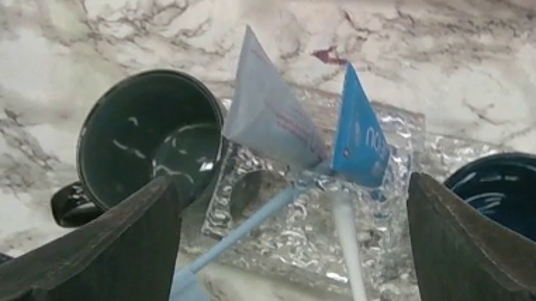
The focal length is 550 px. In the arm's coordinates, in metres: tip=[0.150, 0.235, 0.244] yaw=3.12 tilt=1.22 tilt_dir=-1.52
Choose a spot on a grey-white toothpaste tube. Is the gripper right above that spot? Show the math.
Grey-white toothpaste tube: pixel (268, 114)
Where the gripper would land: (358, 246)
Error right in the image ≈ -0.033 m
Error up in the image ≈ 0.056 m
Image right, in the arm's axes = (cos(yaw), sin(yaw)) = (cos(3.12), sin(3.12)) = (-1.000, 0.022)
Image up, in the arm's axes = (-sin(yaw), cos(yaw)) = (-0.022, -1.000)
Move = error right × image right + error up × image up = -0.033 × (-1.000, 0.022) + 0.056 × (-0.022, -1.000) = (0.032, -0.057) m
Goal = tip + move = (0.150, 0.235) + (0.032, -0.057) = (0.182, 0.178) m
Length of the move = √(0.032² + (-0.057)²) = 0.065 m
Lined up (within 0.02 m)? 0.065 ≥ 0.02, so no
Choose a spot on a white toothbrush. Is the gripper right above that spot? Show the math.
White toothbrush: pixel (356, 290)
Where the gripper would land: (358, 246)
Error right in the image ≈ 0.001 m
Error up in the image ≈ -0.021 m
Image right, in the arm's axes = (cos(yaw), sin(yaw)) = (cos(3.12), sin(3.12)) = (-1.000, 0.022)
Image up, in the arm's axes = (-sin(yaw), cos(yaw)) = (-0.022, -1.000)
Move = error right × image right + error up × image up = 0.001 × (-1.000, 0.022) + (-0.021) × (-0.022, -1.000) = (-0.001, 0.021) m
Goal = tip + move = (0.150, 0.235) + (-0.001, 0.021) = (0.149, 0.256) m
Length of the move = √((-0.001)² + 0.021²) = 0.021 m
Lined up (within 0.02 m)? 0.021 ≥ 0.02, so no
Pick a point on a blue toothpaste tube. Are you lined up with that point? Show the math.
Blue toothpaste tube: pixel (359, 134)
Where the gripper would land: (358, 246)
Error right in the image ≈ 0.008 m
Error up in the image ≈ 0.044 m
Image right, in the arm's axes = (cos(yaw), sin(yaw)) = (cos(3.12), sin(3.12)) = (-1.000, 0.022)
Image up, in the arm's axes = (-sin(yaw), cos(yaw)) = (-0.022, -1.000)
Move = error right × image right + error up × image up = 0.008 × (-1.000, 0.022) + 0.044 × (-0.022, -1.000) = (-0.009, -0.044) m
Goal = tip + move = (0.150, 0.235) + (-0.009, -0.044) = (0.141, 0.191) m
Length of the move = √((-0.009)² + (-0.044)²) = 0.045 m
Lined up (within 0.02 m)? 0.045 ≥ 0.02, so no
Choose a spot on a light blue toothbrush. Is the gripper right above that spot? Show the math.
Light blue toothbrush: pixel (238, 232)
Where the gripper would land: (358, 246)
Error right in the image ≈ -0.062 m
Error up in the image ≈ 0.010 m
Image right, in the arm's axes = (cos(yaw), sin(yaw)) = (cos(3.12), sin(3.12)) = (-1.000, 0.022)
Image up, in the arm's axes = (-sin(yaw), cos(yaw)) = (-0.022, -1.000)
Move = error right × image right + error up × image up = -0.062 × (-1.000, 0.022) + 0.010 × (-0.022, -1.000) = (0.062, -0.011) m
Goal = tip + move = (0.150, 0.235) + (0.062, -0.011) = (0.212, 0.224) m
Length of the move = √(0.062² + (-0.011)²) = 0.063 m
Lined up (within 0.02 m)? 0.063 ≥ 0.02, so no
